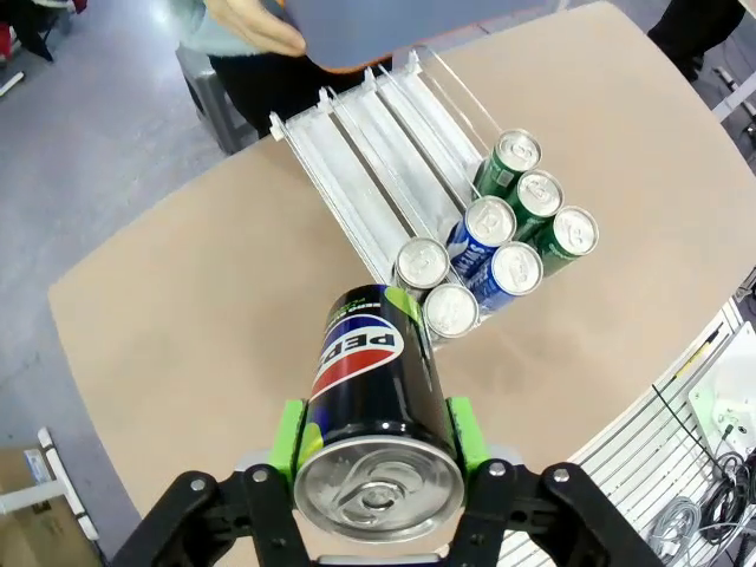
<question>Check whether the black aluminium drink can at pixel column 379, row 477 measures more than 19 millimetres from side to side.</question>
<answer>Yes.</answer>
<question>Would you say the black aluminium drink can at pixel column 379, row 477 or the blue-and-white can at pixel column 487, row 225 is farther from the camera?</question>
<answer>The blue-and-white can.</answer>
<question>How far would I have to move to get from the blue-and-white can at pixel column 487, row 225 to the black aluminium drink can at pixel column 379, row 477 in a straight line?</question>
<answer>About 33.1 centimetres.</answer>
